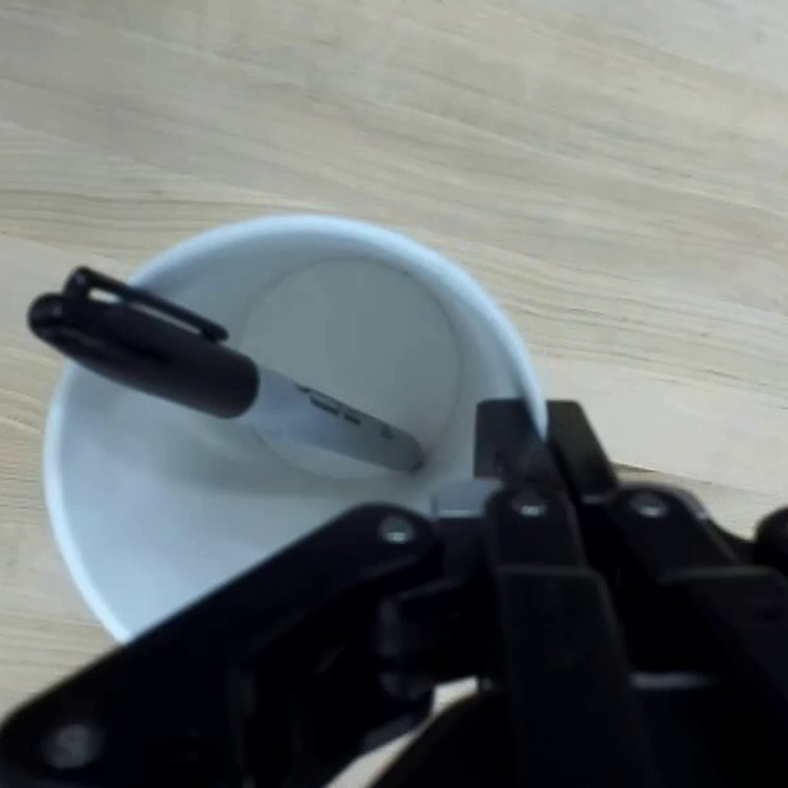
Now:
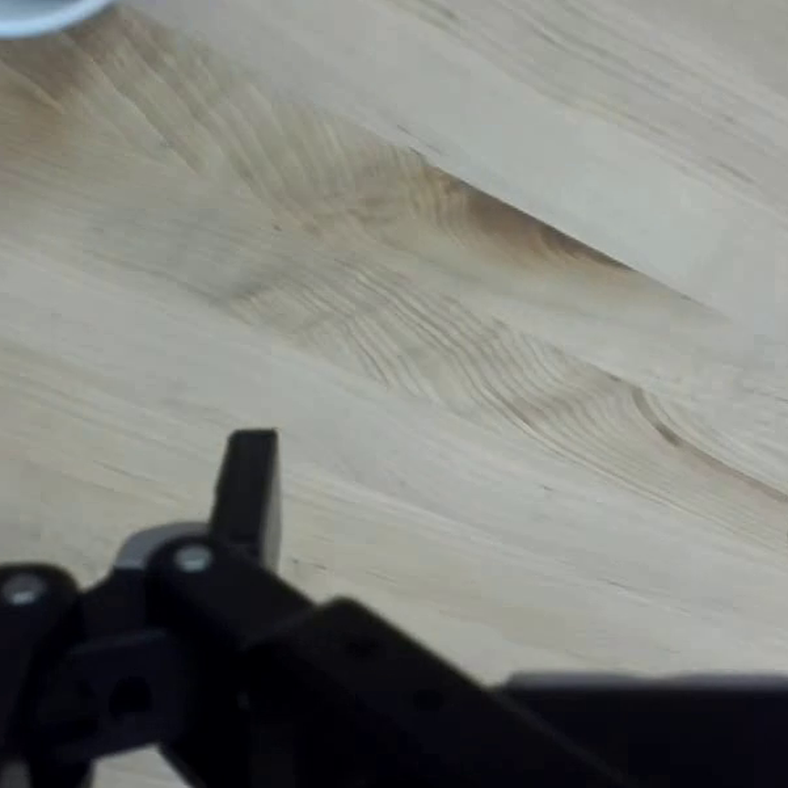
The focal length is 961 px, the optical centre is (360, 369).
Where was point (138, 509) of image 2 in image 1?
hidden
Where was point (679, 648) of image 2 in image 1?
hidden
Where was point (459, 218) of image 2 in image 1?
hidden
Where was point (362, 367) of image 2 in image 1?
hidden
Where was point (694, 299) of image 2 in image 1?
[714, 483]
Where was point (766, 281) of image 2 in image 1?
[775, 454]
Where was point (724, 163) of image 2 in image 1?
[709, 369]
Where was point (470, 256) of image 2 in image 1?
hidden
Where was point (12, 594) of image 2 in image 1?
on the gripper
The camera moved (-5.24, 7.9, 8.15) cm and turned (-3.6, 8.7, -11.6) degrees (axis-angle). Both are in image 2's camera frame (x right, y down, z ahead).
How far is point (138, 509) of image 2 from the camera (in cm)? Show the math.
In image 1: hidden, so can't triangulate
Estimated depth ≈ 38.2 cm
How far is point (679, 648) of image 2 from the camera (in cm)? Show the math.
In image 1: hidden, so can't triangulate
Estimated depth ≈ 44.8 cm
